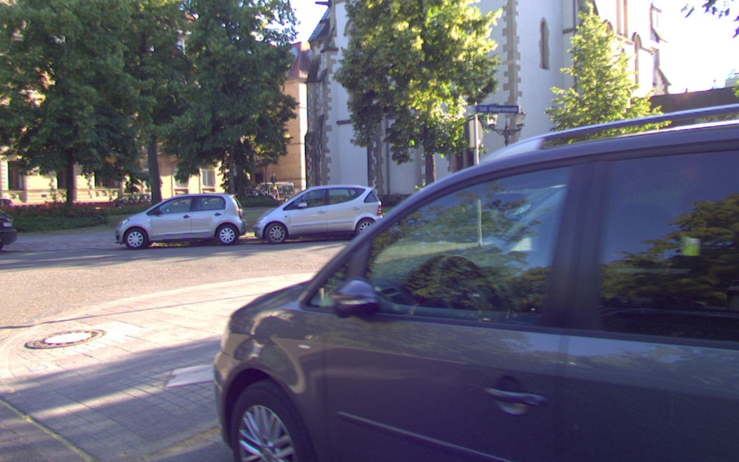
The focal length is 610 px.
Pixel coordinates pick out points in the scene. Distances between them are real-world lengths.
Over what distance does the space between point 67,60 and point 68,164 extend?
408 cm

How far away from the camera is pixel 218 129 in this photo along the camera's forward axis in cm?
2231

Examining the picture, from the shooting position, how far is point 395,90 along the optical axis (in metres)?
24.2

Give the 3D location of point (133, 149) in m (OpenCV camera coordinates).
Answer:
(-10.33, -3.47, 26.59)

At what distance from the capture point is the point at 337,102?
3568cm

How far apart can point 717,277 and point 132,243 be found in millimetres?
15912

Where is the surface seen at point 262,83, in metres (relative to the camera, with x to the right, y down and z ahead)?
(-3.71, -5.01, 21.03)

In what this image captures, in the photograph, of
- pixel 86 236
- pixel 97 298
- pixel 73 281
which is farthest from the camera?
pixel 86 236

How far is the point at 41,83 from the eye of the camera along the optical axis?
1004 inches

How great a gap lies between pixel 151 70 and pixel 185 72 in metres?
3.46

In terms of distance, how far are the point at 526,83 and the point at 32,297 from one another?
83.4 feet

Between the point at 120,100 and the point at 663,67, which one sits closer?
the point at 120,100

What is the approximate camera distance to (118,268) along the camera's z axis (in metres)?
12.7

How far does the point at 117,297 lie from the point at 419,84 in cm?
1588

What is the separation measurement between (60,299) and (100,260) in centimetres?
542

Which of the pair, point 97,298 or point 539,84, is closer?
point 97,298

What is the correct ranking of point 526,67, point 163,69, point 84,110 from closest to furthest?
point 84,110 < point 526,67 < point 163,69

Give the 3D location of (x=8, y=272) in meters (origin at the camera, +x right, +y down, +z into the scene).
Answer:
(-7.30, 0.80, 12.42)

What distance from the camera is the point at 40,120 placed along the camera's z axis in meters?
23.3

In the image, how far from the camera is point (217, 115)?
20626 millimetres

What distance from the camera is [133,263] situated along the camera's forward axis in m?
13.6

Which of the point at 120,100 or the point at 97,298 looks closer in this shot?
the point at 97,298

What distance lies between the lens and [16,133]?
2240cm
